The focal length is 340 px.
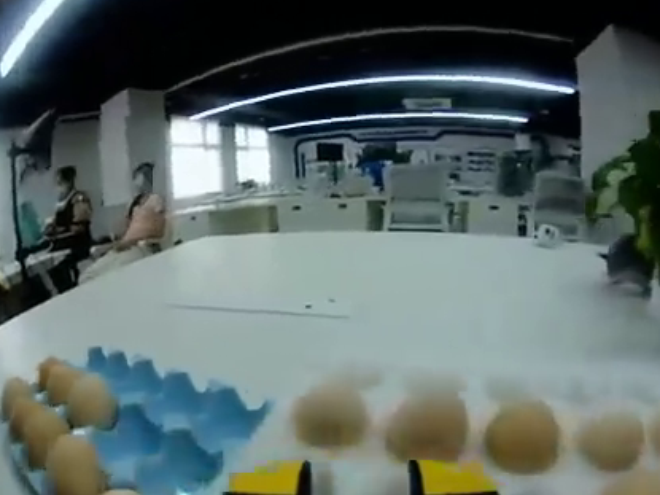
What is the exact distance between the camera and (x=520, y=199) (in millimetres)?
2237

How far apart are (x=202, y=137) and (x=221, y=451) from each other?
616.4 centimetres

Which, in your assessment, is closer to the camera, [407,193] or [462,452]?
[462,452]

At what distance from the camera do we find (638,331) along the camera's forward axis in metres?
0.255

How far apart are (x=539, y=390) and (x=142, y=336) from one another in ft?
1.392

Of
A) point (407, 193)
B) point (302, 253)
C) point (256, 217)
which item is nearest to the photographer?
point (302, 253)

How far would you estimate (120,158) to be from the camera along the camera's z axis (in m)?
3.539

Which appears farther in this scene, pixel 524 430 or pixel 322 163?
pixel 322 163

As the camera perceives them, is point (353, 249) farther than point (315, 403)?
Yes

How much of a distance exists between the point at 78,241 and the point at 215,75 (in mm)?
2997

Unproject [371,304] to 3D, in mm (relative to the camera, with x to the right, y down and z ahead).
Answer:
(51, 71, 406)

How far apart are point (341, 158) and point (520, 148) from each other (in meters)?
3.276

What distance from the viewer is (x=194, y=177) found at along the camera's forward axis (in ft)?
17.612

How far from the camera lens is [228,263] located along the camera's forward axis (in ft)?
2.307

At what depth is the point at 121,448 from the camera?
0.477 feet

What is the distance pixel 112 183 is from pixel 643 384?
475.9cm

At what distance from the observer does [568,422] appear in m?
0.123

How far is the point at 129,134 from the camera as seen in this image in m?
3.494

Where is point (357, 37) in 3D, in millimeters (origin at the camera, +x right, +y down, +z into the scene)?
(237, -2402, 3233)

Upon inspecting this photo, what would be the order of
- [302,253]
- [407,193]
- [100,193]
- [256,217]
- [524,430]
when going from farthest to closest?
[100,193], [256,217], [407,193], [302,253], [524,430]

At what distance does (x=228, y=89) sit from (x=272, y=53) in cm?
153.3

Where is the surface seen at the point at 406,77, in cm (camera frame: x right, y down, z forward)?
(101.7, -250.2, 429.4)

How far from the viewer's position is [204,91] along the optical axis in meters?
4.569
